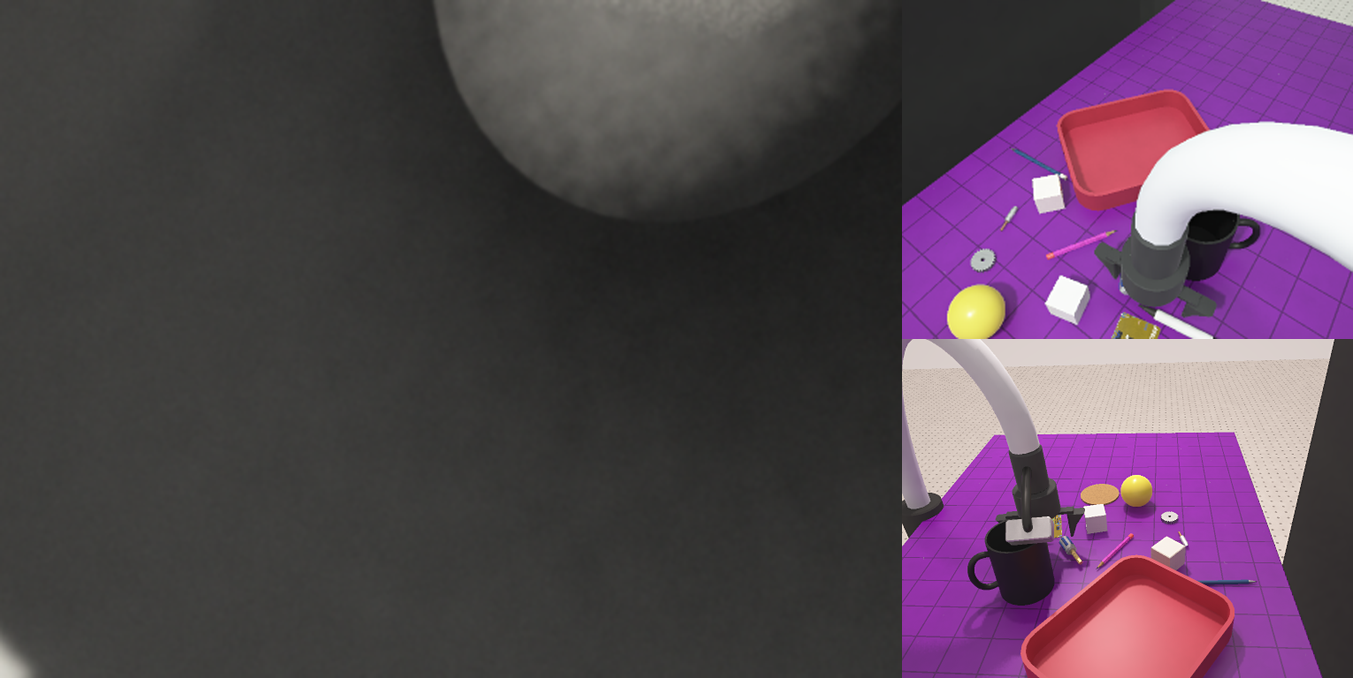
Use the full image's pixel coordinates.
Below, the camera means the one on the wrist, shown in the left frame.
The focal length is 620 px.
### So how far away from us is the surface at (649, 234) in this picture?
4.5 in

### Calculate the distance from the surface at (598, 100) to the mug located at (482, 338).
2.5 in

### What's the camera depth reading for the mug located at (482, 338)?
2.5 in

### Let me know the depth of the surface at (157, 283).
0.8 in

